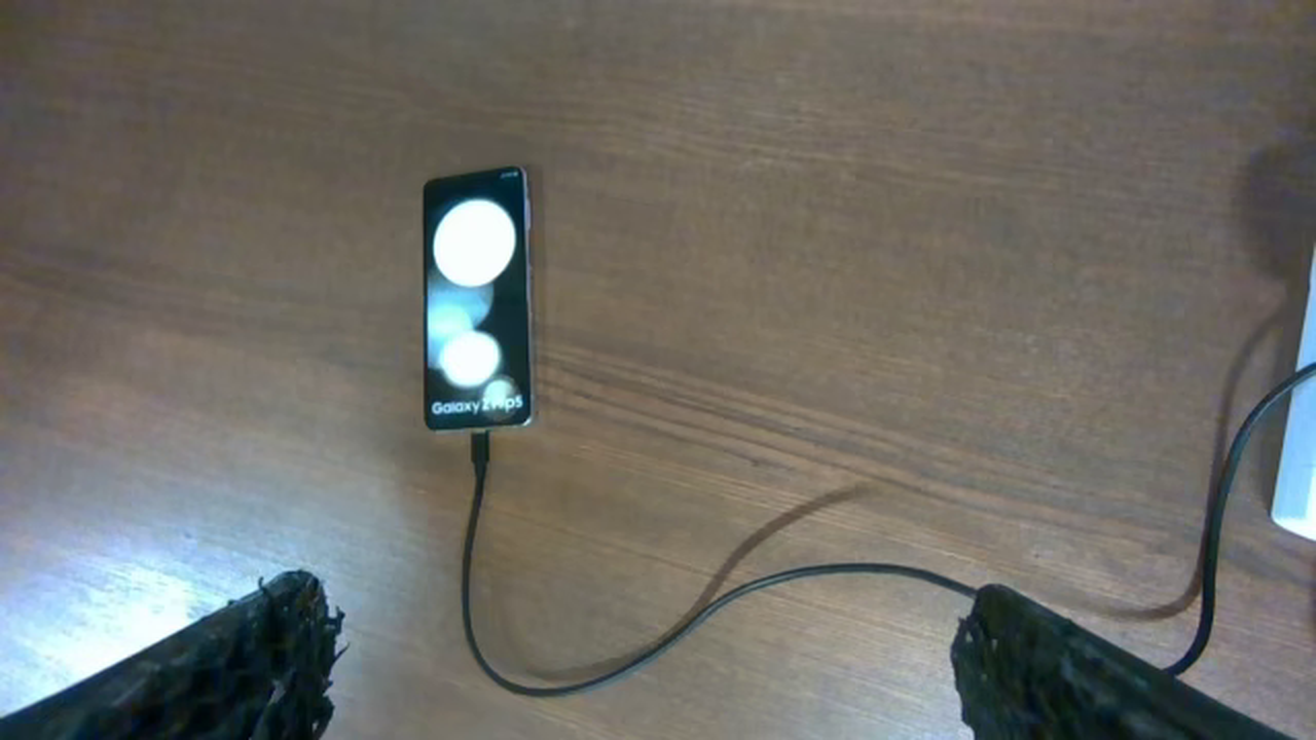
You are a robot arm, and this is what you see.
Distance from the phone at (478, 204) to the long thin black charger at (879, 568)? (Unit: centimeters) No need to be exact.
32 cm

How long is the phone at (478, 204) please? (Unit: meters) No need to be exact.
0.16 m

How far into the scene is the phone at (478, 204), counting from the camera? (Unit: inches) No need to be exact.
17 in

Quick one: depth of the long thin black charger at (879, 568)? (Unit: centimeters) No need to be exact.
35 cm

